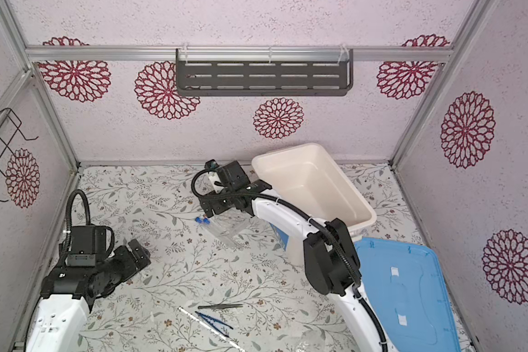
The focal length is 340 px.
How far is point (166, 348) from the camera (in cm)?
83.5
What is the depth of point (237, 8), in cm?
87.1
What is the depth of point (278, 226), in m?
0.74
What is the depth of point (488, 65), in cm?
86.2
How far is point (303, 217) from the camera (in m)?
0.69
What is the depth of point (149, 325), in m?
0.87
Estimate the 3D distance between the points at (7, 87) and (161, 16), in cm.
44.9
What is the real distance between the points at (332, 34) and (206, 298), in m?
0.80
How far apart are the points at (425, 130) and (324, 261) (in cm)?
76.5
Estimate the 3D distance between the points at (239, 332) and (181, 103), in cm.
71.0
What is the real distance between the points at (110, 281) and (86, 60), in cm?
66.4
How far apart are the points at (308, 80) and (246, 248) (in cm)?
51.6
